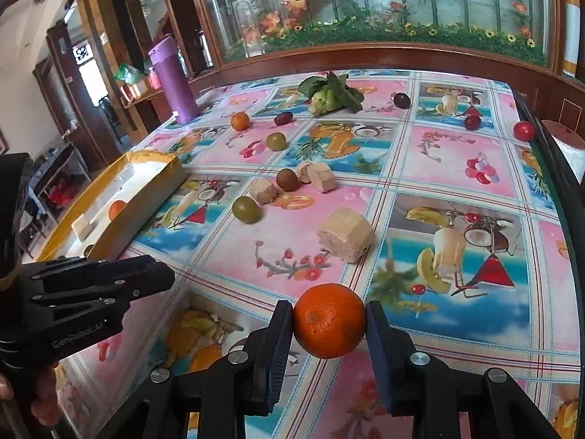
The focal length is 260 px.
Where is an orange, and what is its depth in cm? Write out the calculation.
Pixel: (328, 312)
Endpoints: (329, 283), (329, 358)
Size in the image = 358 − 283 = 75 px
Actual size ≈ 3.4 cm
Depth = focal length × actual size ÷ size in the image = 260 × 3.4 ÷ 75 = 11.8 cm
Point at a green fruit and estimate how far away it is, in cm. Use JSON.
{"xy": [245, 209], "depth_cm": 23.2}
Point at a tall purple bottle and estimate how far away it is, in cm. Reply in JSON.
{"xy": [164, 53], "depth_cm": 38.5}
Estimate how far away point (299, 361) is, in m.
0.15
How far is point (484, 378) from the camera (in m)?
0.07
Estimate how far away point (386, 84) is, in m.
0.40
